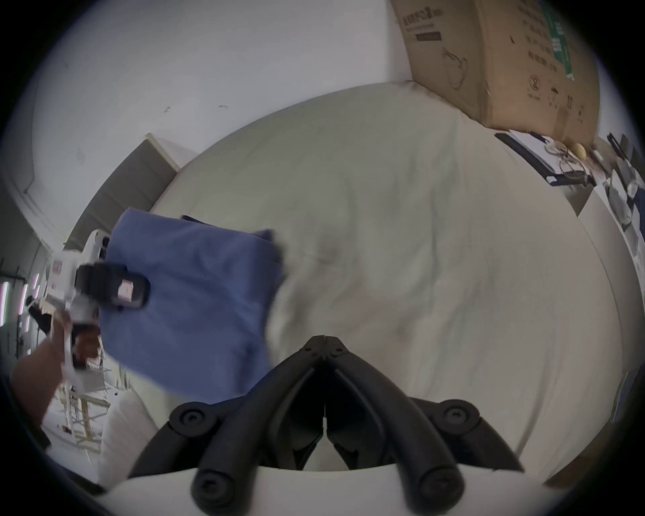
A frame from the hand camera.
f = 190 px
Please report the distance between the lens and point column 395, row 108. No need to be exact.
Around 15 in.
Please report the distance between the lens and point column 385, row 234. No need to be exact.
Around 8 in.
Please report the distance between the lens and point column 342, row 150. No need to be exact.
Around 12 in.
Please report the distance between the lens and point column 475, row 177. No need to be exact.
Around 7 in.
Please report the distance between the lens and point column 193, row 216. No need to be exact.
Around 15 in.
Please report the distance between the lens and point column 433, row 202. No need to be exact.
Around 8 in.
